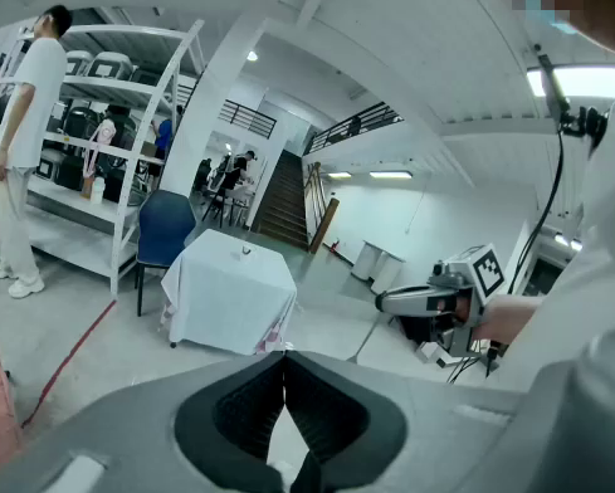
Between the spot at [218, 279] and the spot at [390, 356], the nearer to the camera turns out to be the spot at [218, 279].
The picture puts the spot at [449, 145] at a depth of 2.17 m.
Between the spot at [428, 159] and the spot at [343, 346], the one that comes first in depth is the spot at [343, 346].
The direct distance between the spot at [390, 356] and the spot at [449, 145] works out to 2.87 m.
